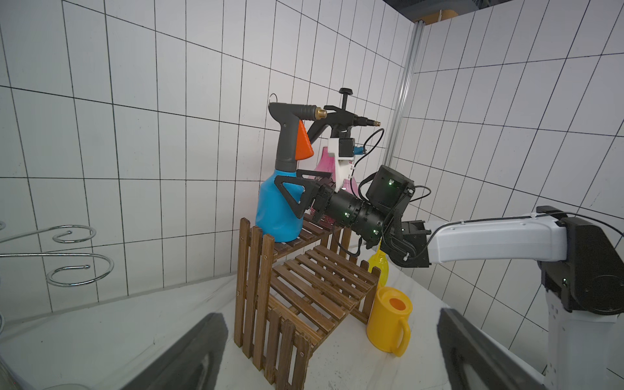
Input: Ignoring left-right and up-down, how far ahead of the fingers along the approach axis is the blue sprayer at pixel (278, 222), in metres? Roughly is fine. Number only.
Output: 0.27
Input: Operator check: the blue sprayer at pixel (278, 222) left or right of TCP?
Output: left
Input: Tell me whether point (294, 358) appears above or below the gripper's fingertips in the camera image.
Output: below
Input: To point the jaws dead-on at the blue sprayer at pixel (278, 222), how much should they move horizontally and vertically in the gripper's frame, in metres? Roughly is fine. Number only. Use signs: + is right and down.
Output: -0.08, 0.13
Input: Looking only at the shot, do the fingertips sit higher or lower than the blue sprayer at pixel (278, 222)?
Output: lower
